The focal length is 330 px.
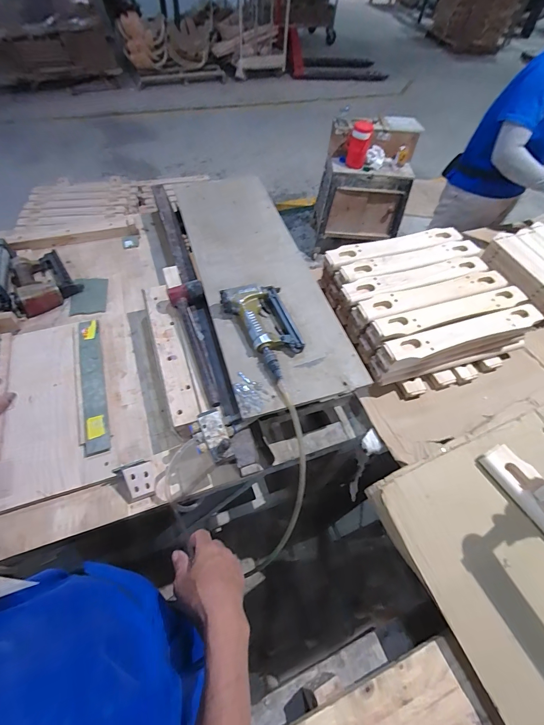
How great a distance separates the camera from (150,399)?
2.592 feet

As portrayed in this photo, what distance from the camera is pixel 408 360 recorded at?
832mm

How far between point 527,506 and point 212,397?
676 mm

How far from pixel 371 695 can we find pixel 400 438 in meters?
0.508

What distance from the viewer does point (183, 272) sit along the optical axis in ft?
3.028

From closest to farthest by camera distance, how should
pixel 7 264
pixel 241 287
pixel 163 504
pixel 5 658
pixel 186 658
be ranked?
pixel 5 658
pixel 186 658
pixel 163 504
pixel 241 287
pixel 7 264

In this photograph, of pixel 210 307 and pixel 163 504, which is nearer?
pixel 163 504

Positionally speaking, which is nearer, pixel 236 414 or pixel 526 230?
pixel 236 414

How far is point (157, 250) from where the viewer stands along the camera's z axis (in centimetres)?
114.8

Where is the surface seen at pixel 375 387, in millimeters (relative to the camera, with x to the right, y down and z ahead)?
(295, 73, 932)

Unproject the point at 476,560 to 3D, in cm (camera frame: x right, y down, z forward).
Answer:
(38.8, 37.6, 62.2)

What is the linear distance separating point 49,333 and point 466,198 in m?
1.629

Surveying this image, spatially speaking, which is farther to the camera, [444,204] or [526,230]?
[444,204]

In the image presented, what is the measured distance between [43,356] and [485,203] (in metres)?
1.681

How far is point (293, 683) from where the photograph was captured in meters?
0.614

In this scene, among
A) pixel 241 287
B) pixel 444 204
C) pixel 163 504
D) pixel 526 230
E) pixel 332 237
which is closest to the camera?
pixel 163 504

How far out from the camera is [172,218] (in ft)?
3.480

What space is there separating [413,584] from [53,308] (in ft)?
4.926

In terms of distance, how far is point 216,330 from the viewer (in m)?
0.739

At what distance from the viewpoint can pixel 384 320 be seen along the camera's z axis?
35.10 inches

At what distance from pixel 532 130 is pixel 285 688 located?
167.7 centimetres

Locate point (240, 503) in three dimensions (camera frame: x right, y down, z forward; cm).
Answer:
(-11.1, 49.9, 115.8)

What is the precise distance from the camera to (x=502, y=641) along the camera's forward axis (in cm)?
55.5
